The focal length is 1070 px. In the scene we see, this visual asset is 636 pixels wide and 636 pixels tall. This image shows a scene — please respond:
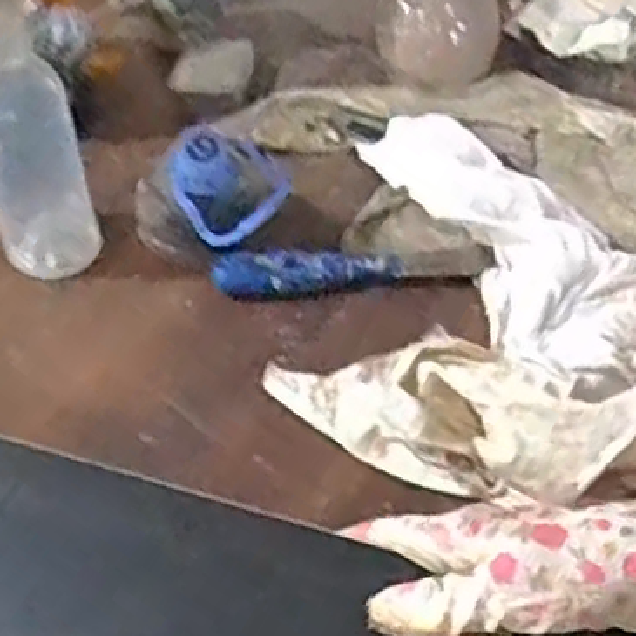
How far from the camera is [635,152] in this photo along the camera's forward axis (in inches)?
29.85

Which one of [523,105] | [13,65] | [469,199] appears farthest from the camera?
[523,105]

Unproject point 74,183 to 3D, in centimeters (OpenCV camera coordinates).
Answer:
(-15.8, -8.7, 69.2)

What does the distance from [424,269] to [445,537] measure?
0.921 ft

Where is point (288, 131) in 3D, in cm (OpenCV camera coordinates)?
(-2.2, -13.9, 80.6)

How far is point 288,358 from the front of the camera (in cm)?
66.4

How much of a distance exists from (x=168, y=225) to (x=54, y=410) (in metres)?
0.145

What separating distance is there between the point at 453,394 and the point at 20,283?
307 millimetres

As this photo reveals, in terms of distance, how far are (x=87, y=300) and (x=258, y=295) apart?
0.116m

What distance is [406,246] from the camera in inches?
28.59

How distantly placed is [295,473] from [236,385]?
0.072m

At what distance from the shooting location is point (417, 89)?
80.6 cm

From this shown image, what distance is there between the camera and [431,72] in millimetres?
803

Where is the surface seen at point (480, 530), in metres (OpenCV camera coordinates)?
(0.065, 0.085, 0.426)

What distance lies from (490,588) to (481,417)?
18.6 centimetres

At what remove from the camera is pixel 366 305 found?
683 mm

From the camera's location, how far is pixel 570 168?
0.758m

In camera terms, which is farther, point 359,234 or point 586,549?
point 359,234

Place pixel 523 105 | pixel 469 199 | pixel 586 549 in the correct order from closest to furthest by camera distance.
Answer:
pixel 586 549 < pixel 469 199 < pixel 523 105

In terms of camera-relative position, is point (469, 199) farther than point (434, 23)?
No

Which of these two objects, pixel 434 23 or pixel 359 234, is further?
pixel 434 23

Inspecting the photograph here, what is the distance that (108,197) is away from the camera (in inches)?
30.24

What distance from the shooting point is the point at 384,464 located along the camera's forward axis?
0.608 meters
